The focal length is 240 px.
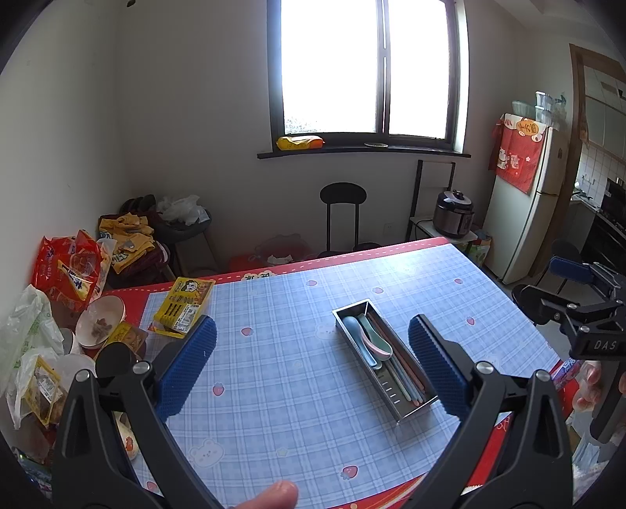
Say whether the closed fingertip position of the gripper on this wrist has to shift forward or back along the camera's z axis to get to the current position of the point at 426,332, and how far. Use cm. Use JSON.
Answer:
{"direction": "back", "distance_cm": 3.8}

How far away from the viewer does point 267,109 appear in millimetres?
1083

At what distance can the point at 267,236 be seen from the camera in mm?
1457

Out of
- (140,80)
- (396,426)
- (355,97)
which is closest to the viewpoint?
(396,426)

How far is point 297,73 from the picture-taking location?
3.597 feet

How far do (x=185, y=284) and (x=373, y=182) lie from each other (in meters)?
1.258

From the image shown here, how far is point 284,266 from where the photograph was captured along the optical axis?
724 millimetres

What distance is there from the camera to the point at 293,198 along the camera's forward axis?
54.26 inches

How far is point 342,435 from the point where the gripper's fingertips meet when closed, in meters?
0.348

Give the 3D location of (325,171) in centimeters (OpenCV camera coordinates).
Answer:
(7.5, -46.2, 134.3)

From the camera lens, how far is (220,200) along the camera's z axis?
1263 mm

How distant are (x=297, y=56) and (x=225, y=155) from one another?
716mm

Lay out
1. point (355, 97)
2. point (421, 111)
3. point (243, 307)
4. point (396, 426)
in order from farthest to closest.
point (421, 111) > point (355, 97) > point (243, 307) > point (396, 426)

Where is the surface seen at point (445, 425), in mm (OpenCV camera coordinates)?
(248, 324, 310)

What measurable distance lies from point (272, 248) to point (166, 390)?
140.4cm

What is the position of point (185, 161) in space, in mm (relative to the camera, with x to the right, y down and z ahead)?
(-678, -481, 1092)

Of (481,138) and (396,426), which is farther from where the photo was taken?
(481,138)

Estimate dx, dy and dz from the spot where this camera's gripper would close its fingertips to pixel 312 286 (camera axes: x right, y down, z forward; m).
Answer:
(-0.001, 0.061, 0.521)

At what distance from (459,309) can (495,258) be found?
5.446 ft

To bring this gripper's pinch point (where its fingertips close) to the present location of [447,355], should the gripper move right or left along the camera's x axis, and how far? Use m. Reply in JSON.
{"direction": "right", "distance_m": 0.053}

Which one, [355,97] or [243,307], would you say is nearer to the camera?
[243,307]

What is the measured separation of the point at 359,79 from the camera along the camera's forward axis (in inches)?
47.23

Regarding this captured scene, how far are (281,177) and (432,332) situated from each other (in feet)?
4.277

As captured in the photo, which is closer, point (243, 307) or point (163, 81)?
point (243, 307)

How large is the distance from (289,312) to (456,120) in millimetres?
1904

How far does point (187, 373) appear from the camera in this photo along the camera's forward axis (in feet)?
0.264

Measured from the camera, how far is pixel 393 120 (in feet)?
4.604
